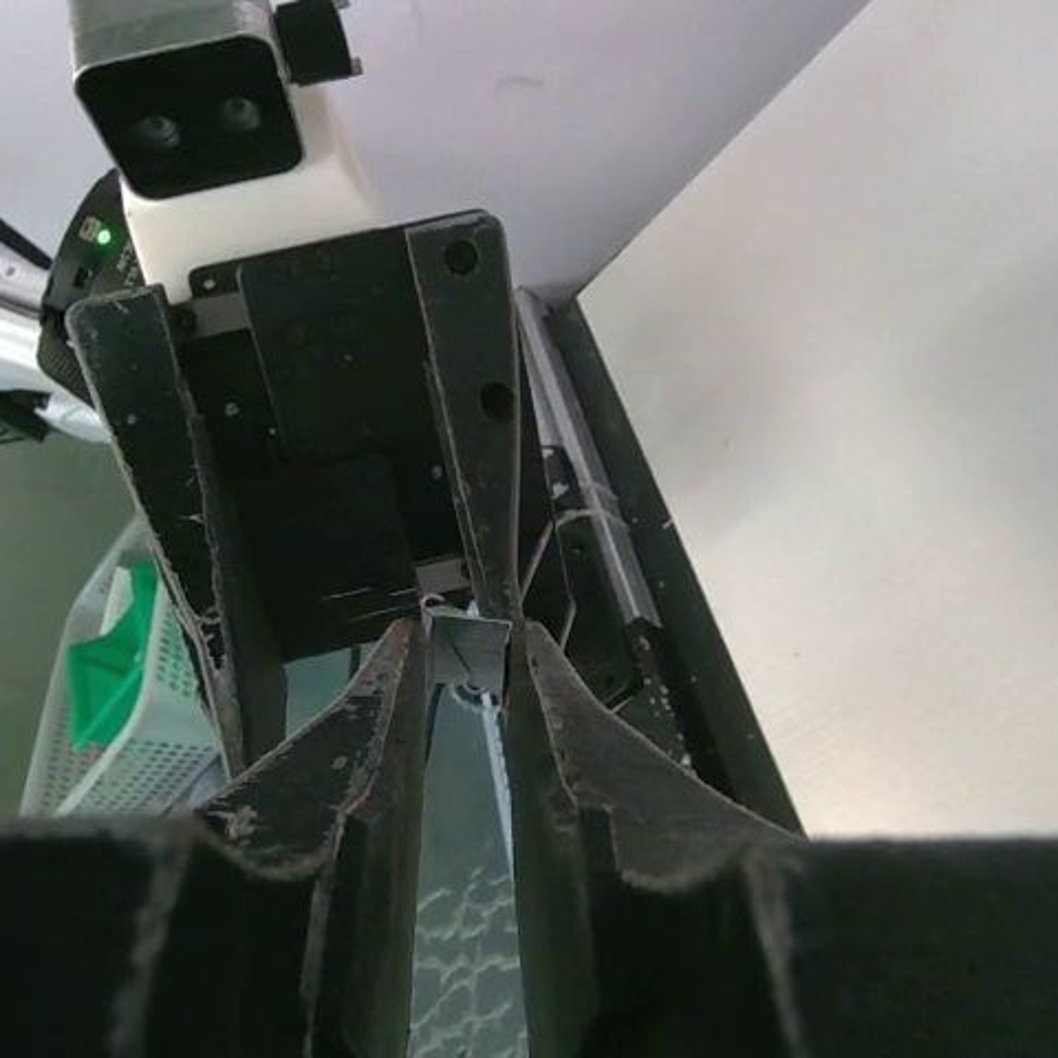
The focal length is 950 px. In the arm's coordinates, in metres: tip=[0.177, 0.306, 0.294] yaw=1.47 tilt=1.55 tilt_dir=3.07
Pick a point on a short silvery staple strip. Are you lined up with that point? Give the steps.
Short silvery staple strip: pixel (466, 662)
Where the gripper would land if lowered straight down: (468, 638)
Gap right in the image ≈ -0.002 m
Gap up in the image ≈ -0.004 m
Image right, in the arm's axes = (cos(yaw), sin(yaw)) = (cos(1.47), sin(1.47)) = (0.101, 0.995)
Image up, in the arm's axes = (-sin(yaw), cos(yaw)) = (-0.995, 0.101)
Move = gap right * image right + gap up * image up = -0.002 * (0.101, 0.995) + (-0.004) * (-0.995, 0.101) = (0.004, -0.002) m
Target = tip + move = (0.177, 0.306) + (0.004, -0.002) = (0.181, 0.304) m
Length of the move = sqrt(0.004^2 + (-0.002)^2) = 0.004 m
Lined up (within 0.02 m)? 0.004 < 0.02, so yes
